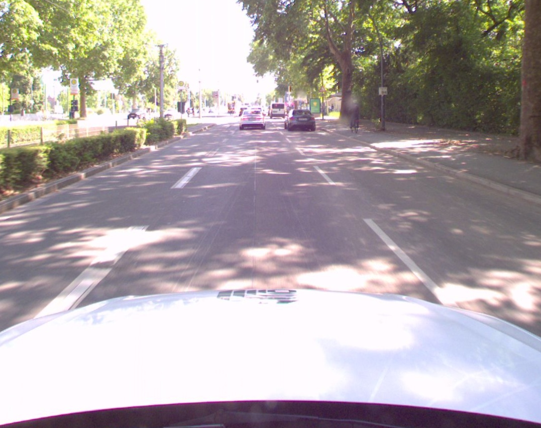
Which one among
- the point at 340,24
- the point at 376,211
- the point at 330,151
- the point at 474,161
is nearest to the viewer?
the point at 376,211

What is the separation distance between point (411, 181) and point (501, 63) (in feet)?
51.9

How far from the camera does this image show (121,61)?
55892 mm

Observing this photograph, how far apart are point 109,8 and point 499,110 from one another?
48.2 m

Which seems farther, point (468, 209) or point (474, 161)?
point (474, 161)

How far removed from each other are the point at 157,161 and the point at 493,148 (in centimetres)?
1073

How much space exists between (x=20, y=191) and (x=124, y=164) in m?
5.37

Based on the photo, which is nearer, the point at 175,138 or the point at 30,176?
the point at 30,176

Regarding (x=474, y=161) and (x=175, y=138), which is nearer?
(x=474, y=161)

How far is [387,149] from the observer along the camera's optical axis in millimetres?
17054

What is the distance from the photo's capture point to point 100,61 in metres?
53.6

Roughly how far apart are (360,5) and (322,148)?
364 inches

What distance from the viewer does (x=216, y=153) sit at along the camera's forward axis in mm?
16494

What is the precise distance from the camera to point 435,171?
12.3 m

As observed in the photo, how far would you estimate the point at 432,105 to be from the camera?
2769 cm

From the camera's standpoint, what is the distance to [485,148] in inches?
634

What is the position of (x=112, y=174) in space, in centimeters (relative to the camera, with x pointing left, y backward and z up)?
(395, -1198, 97)

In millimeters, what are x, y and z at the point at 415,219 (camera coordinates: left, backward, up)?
(-1995, -7037, -28)

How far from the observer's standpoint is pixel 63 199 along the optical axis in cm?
876

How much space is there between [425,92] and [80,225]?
2591cm

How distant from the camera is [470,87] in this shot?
2278 centimetres

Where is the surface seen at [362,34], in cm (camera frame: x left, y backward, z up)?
(-788, -4013, 1510)

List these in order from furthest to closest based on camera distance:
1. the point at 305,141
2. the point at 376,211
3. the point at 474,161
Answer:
the point at 305,141 > the point at 474,161 > the point at 376,211
